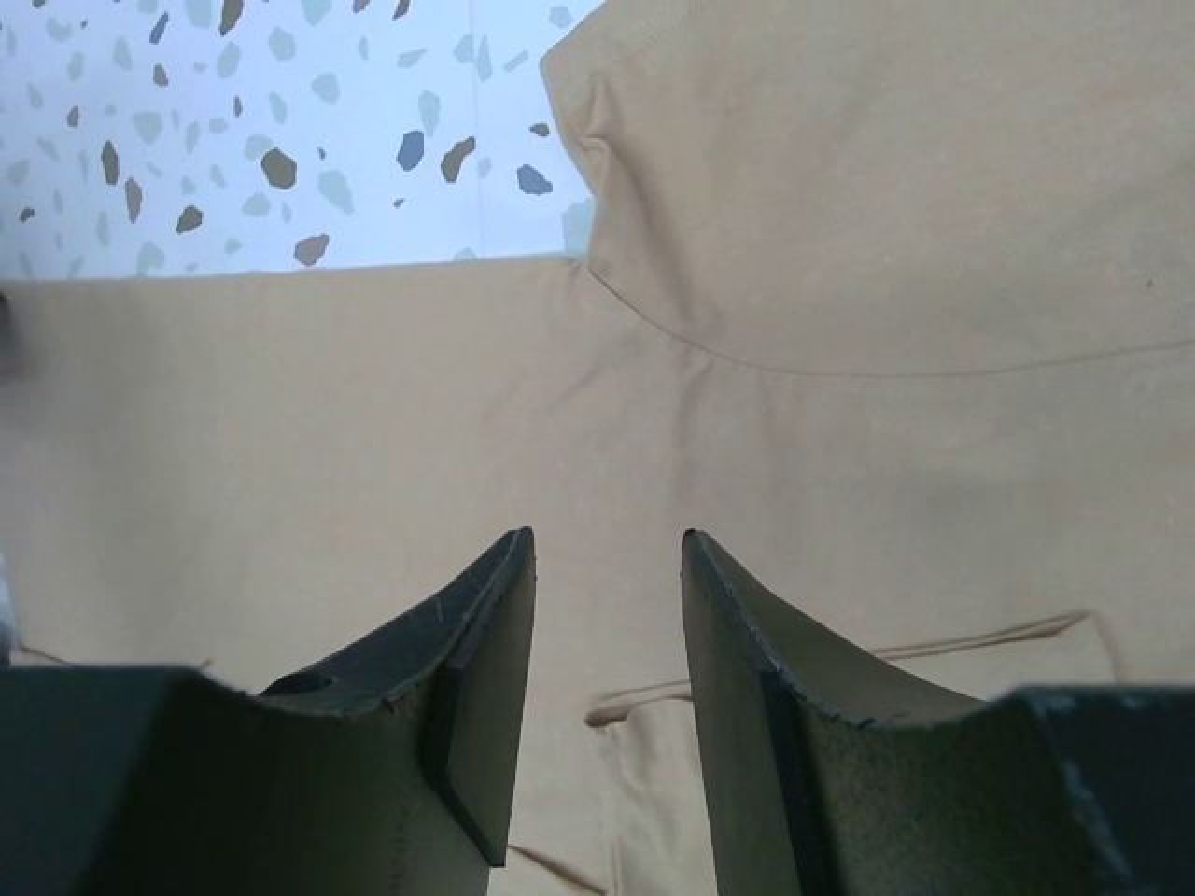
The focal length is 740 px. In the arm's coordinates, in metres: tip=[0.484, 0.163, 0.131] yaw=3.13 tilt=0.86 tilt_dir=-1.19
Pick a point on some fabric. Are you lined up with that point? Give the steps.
Fabric: pixel (654, 794)
Going straight down, the gripper lands at: (743, 481)
Offset right in the picture ≈ -0.035 m
Offset up in the picture ≈ -0.127 m
Picture right, in the arm's axes = (cos(yaw), sin(yaw)) = (cos(3.13), sin(3.13)) = (-1.000, 0.012)
Picture up, in the arm's axes = (-sin(yaw), cos(yaw)) = (-0.012, -1.000)
Move = offset right × picture right + offset up × picture up = -0.035 × (-1.000, 0.012) + (-0.127) × (-0.012, -1.000) = (0.037, 0.127) m
Target = tip + move = (0.484, 0.163) + (0.037, 0.127) = (0.521, 0.290) m
Distance to move = √(0.037² + 0.127²) = 0.132 m
Lined up (within 0.02 m)? 0.132 ≥ 0.02, so no
